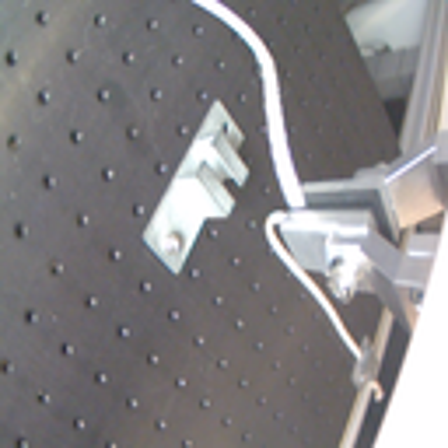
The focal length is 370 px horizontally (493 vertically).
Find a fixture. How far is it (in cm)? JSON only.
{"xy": [201, 187], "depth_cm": 21.3}
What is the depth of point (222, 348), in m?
0.25
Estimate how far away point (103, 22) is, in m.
0.20
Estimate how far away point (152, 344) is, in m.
0.22
